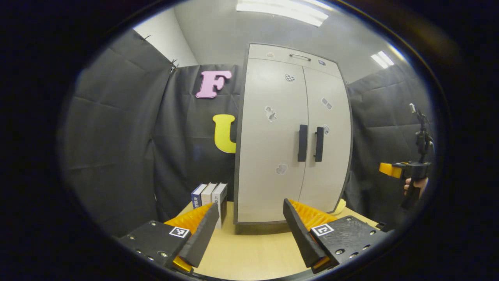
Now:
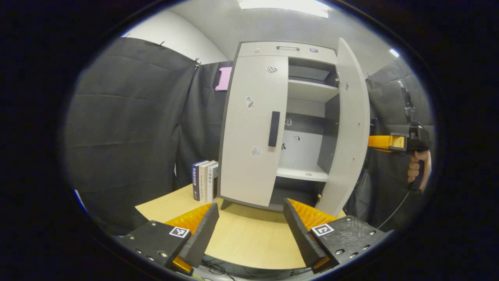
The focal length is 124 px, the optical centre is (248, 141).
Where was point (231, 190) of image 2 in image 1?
[249, 214]
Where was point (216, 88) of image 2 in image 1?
[198, 95]
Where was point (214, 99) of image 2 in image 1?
[195, 108]
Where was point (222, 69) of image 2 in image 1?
[204, 73]
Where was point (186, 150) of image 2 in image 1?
[164, 171]
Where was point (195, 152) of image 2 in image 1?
[176, 172]
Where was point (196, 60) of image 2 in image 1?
[173, 61]
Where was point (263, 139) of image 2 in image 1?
[288, 155]
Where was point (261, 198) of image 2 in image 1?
hidden
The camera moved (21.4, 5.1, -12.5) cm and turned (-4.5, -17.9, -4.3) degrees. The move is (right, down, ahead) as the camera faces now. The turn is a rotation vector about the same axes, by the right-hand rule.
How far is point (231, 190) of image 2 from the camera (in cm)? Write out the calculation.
In image 1: (249, 214)
Lens distortion: too large to triangulate
Depth by eye ≈ 56.9 cm
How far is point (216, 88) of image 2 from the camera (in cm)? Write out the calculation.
In image 1: (198, 95)
Lens distortion: too large to triangulate
Depth by eye ≈ 107.8 cm
